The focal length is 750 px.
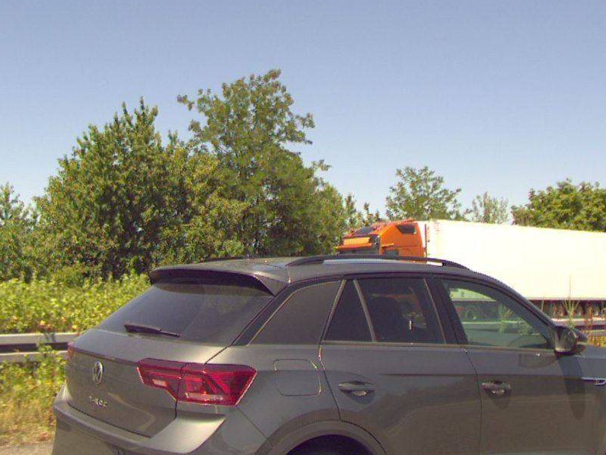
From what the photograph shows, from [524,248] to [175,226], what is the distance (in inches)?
603

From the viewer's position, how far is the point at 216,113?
4314 cm

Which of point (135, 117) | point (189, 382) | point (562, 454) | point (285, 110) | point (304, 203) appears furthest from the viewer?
point (285, 110)

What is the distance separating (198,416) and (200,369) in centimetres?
18

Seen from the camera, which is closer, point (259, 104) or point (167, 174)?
point (167, 174)

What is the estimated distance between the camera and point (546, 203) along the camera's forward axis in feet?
193

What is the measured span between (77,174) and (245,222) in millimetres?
9351

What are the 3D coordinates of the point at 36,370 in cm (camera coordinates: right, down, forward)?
(-98, 51, 265)

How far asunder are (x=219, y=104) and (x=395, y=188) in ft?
47.2

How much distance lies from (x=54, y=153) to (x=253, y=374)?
36.3 meters

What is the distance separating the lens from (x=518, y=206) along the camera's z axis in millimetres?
61561

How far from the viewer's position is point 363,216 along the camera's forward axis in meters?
48.4

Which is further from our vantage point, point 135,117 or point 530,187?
point 530,187

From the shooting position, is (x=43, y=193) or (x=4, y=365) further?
(x=43, y=193)

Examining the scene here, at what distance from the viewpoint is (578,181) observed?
60.3 meters

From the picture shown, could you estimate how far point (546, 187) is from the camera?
59502 mm

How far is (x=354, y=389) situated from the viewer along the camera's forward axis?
11.9 feet

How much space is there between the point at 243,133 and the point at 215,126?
1.74 metres

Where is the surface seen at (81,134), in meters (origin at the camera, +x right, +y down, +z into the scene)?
(-10.52, -4.28, 34.81)

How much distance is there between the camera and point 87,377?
279 centimetres

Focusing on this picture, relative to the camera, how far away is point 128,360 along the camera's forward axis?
2.91 metres

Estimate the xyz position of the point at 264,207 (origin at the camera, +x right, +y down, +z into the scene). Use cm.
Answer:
(-200, -96, 3835)

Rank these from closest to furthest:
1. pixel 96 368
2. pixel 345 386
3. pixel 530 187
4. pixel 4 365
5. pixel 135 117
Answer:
pixel 4 365 → pixel 96 368 → pixel 345 386 → pixel 135 117 → pixel 530 187
